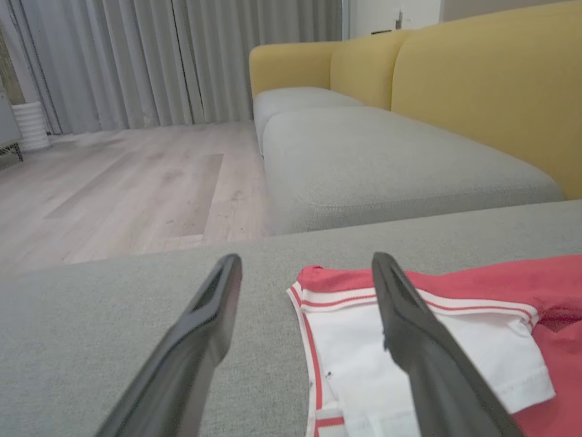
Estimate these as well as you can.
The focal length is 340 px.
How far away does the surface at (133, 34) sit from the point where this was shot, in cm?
311.3cm.
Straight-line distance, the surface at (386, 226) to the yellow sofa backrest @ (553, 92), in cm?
58.9cm.
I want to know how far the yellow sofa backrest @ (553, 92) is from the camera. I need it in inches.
27.2in.
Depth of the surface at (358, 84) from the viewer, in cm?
195.8cm.
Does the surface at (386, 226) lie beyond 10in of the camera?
Yes.
